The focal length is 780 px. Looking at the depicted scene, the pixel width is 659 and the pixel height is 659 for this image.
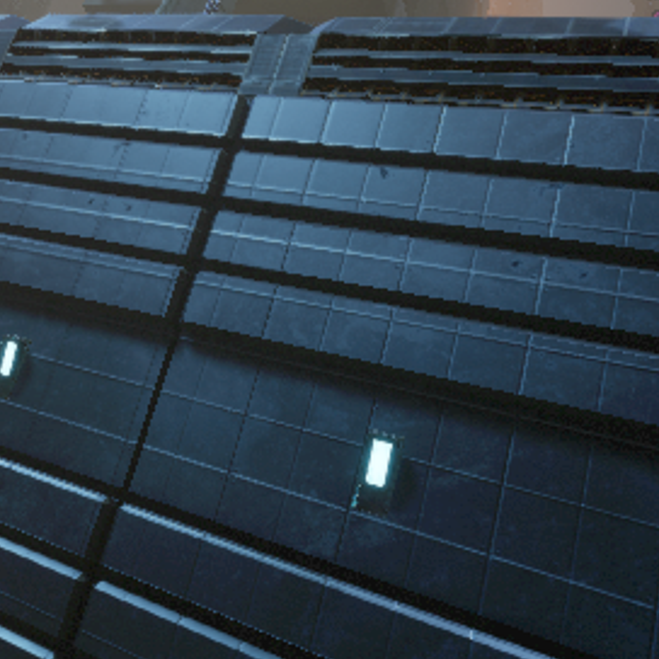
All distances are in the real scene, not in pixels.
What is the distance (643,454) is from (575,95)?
185 inches

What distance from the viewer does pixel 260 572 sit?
29.7 feet

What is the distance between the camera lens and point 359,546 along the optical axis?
359 inches

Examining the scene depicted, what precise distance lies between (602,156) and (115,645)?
26.3 ft

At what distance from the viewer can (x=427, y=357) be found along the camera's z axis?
30.7 ft

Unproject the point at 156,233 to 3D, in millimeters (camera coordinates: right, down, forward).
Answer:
(-2485, -1381, 10697)

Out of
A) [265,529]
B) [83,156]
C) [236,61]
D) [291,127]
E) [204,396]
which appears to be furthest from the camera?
[236,61]

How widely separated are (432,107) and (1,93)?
7312 mm

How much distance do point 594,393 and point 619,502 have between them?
1.08 metres

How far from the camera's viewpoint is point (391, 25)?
1178 centimetres

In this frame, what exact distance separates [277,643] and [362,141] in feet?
20.2

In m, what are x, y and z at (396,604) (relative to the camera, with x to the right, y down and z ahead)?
(0.59, 2.81, 8.73)

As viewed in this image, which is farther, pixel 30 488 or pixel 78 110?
pixel 78 110

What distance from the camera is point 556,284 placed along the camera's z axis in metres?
9.31

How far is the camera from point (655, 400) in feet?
28.7

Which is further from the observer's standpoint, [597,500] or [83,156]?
[83,156]

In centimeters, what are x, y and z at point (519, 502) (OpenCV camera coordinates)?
(188, 175, 893)

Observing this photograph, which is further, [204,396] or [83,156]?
[83,156]

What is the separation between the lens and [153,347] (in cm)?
1041

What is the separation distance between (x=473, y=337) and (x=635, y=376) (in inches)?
63.4

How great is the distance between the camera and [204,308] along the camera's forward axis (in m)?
10.2

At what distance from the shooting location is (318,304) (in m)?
9.85

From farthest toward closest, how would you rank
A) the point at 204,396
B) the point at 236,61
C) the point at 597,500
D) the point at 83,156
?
the point at 236,61
the point at 83,156
the point at 204,396
the point at 597,500
